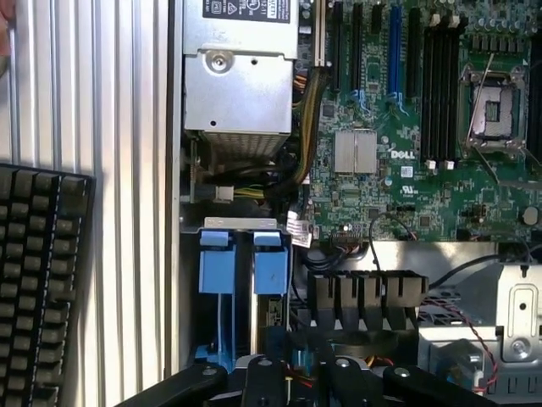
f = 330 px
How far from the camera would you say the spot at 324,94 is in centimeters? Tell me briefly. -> Maybe 34.2 centimetres.
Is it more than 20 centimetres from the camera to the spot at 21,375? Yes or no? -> yes
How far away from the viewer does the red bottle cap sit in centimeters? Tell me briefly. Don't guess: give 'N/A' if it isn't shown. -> N/A
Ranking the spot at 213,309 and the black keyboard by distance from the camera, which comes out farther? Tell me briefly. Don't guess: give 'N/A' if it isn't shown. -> Probably the black keyboard.
